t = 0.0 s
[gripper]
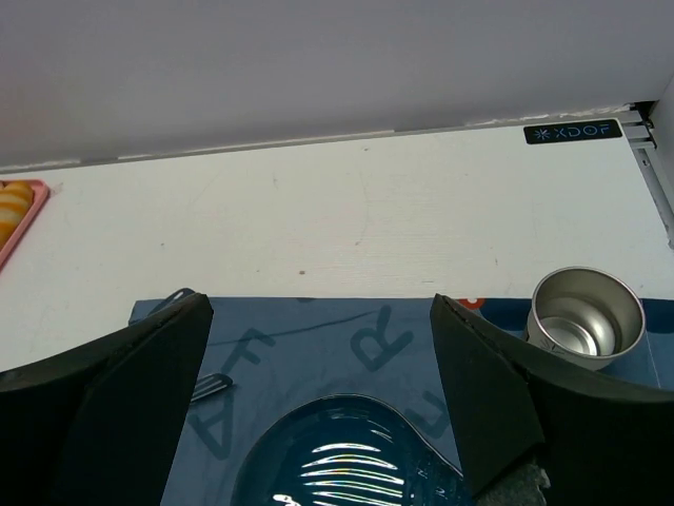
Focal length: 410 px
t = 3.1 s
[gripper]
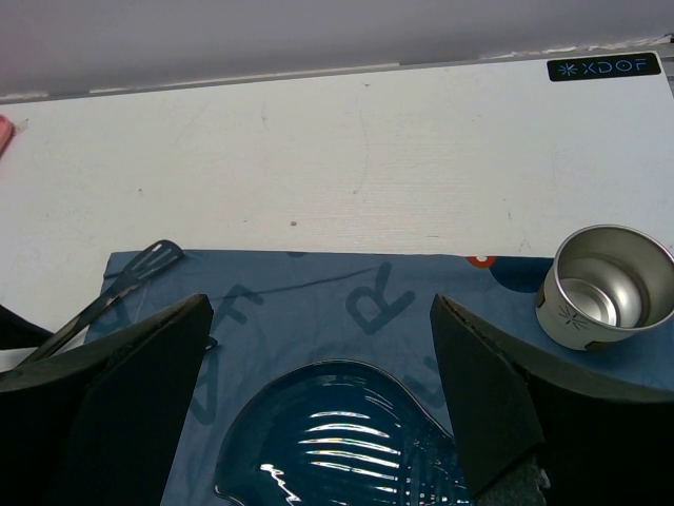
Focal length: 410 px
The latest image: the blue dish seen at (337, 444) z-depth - 0.317 metres
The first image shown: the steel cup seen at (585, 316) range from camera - 0.367 metres
